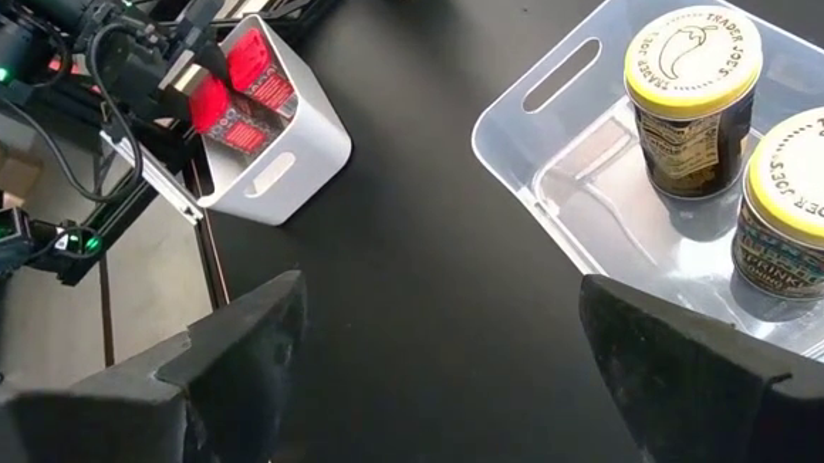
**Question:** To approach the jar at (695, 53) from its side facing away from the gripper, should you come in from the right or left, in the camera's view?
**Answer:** right

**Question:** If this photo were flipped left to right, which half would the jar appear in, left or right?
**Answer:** left

